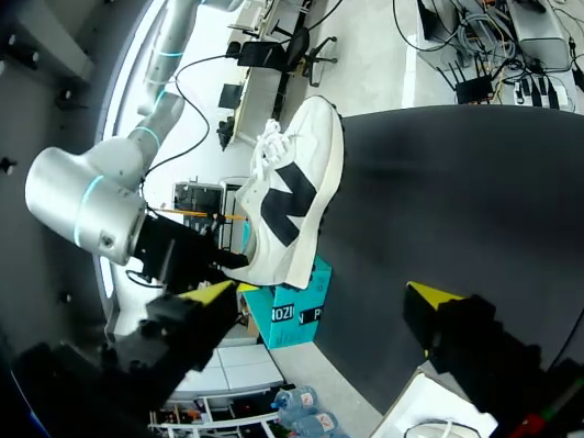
**Question:** distance from camera to the point at (x=206, y=203)?
(A) 5.09 m (B) 2.82 m
**Answer:** (B) 2.82 m

**Question:** How far does the shoe at (x=290, y=205) lie from the point of view of this shot?
(A) 0.29 m (B) 0.55 m (C) 0.16 m
**Answer:** (A) 0.29 m

**Question:** Seen from the camera, which is farther off, the point at (x=148, y=223) or the point at (x=419, y=184)?
(A) the point at (x=148, y=223) (B) the point at (x=419, y=184)
**Answer:** (B) the point at (x=419, y=184)

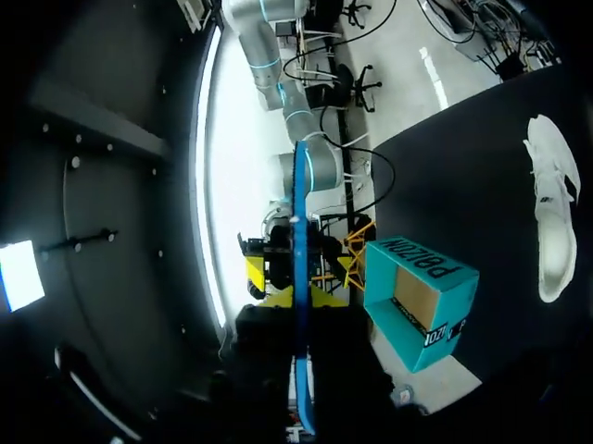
**Question:** distance from camera to the point at (x=252, y=178)?
(A) 2.15 m (B) 3.03 m (C) 1.52 m (D) 1.08 m
**Answer:** (B) 3.03 m

**Question:** How far does the point at (x=181, y=251) lie from the point of view of this shot?
(A) 2.90 m (B) 1.39 m (C) 6.05 m (D) 0.67 m
**Answer:** (A) 2.90 m

**Question:** Seen from the camera, which is farther off, the point at (x=165, y=140) or the point at (x=198, y=332)?
(A) the point at (x=165, y=140) (B) the point at (x=198, y=332)
**Answer:** (B) the point at (x=198, y=332)

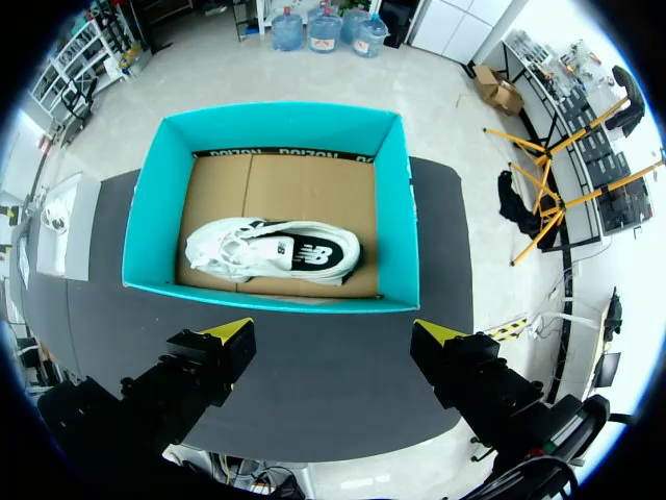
**Question:** distance from camera to the white-and-black shoe at (x=274, y=251)?
(A) 0.29 m (B) 0.07 m (C) 0.14 m (D) 0.60 m
**Answer:** (A) 0.29 m

**Question:** How far does the point at (x=454, y=328) lie from the point of view of this shot?
(A) 0.40 m (B) 0.71 m (C) 0.22 m (D) 0.13 m
**Answer:** (A) 0.40 m

**Question:** Seen from the camera, which is farther off, the point at (x=311, y=142) or the point at (x=432, y=168)?
(A) the point at (x=311, y=142) (B) the point at (x=432, y=168)
**Answer:** (B) the point at (x=432, y=168)

